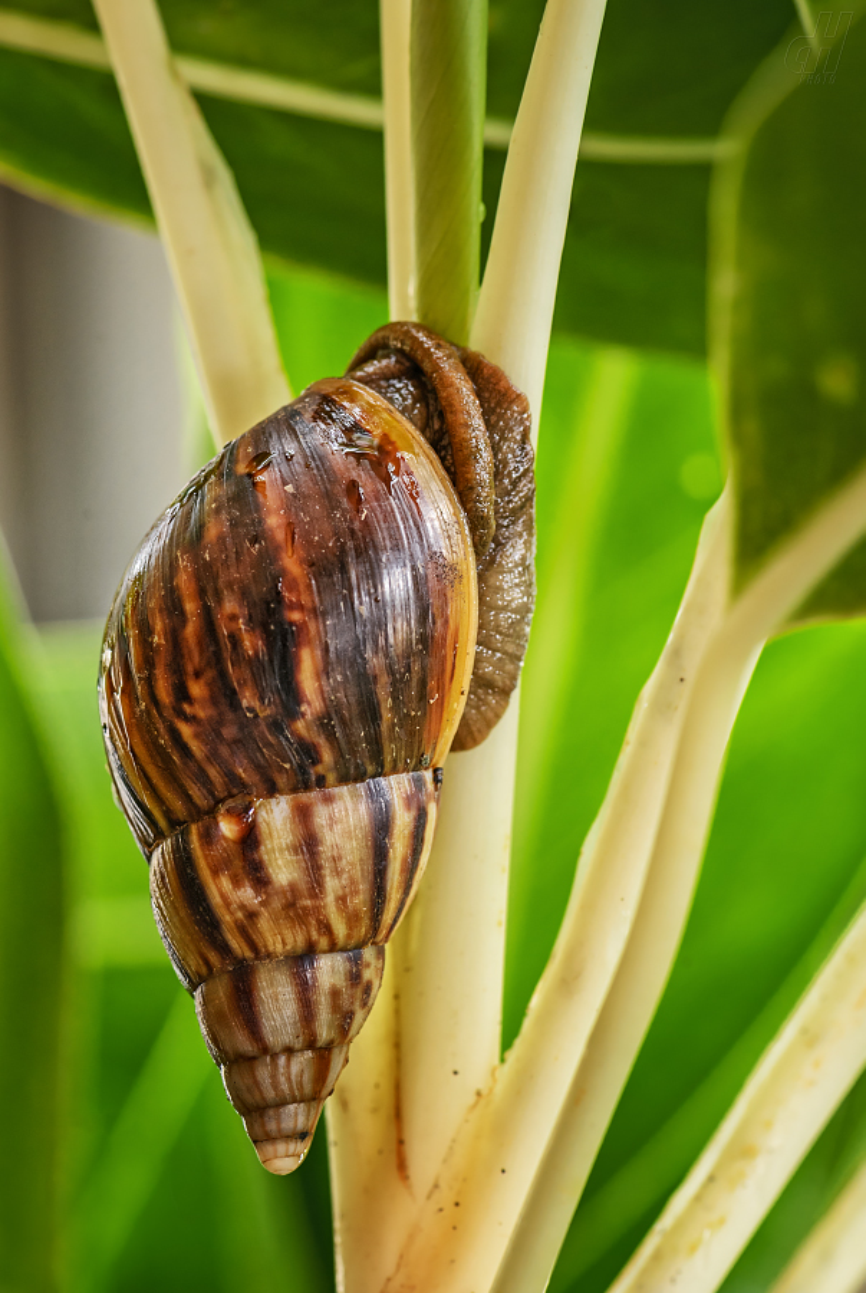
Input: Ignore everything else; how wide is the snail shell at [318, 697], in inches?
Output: 1.5 inches
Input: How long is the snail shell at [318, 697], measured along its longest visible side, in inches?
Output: 3.3 inches
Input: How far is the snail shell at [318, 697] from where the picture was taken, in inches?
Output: 5.3 inches
